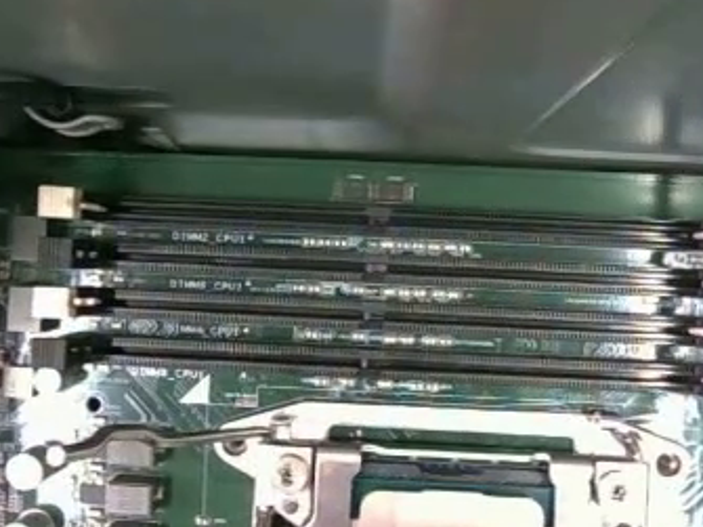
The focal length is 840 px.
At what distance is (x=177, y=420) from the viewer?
0.599 feet

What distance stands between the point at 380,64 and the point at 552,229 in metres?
0.077

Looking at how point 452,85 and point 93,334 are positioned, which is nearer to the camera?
point 452,85

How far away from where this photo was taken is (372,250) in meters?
0.182

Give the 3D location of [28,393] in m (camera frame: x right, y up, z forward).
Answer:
(-0.072, -0.029, 0.182)

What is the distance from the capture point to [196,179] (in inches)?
7.21

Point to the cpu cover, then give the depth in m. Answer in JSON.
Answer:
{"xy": [313, 523], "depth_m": 0.175}

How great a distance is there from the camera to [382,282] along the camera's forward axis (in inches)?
7.14

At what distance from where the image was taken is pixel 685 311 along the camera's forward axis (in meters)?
0.178

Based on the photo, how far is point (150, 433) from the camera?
17.9cm

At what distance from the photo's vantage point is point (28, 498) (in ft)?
0.598

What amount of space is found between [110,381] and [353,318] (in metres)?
0.056

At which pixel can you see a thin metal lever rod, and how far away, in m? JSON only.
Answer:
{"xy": [173, 431], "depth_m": 0.182}

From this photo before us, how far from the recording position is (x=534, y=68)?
4.45 inches

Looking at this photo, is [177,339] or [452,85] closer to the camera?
[452,85]

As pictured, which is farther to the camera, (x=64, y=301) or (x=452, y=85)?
(x=64, y=301)

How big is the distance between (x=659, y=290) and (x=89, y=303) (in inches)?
4.82

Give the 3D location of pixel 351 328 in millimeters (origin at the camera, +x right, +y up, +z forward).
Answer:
(0, -14, 181)

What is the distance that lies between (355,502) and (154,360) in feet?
0.176
